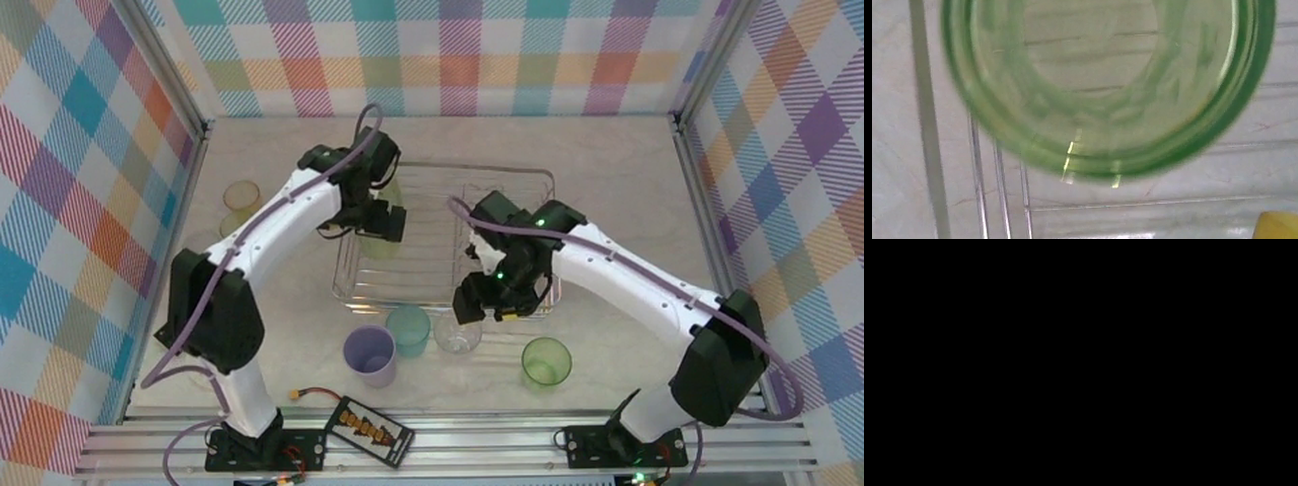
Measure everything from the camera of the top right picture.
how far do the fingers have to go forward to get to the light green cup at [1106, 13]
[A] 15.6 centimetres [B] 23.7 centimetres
A
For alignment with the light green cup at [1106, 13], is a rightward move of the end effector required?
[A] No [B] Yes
B
